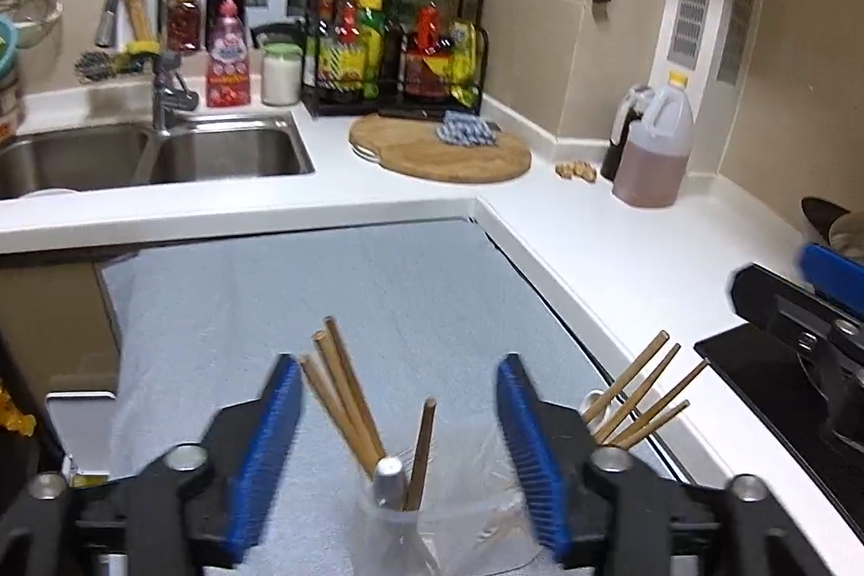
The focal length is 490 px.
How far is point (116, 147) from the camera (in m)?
0.921
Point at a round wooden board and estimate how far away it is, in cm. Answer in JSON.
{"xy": [406, 146], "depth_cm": 87.9}
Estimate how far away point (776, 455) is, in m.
0.342
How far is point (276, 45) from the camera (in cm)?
105.4
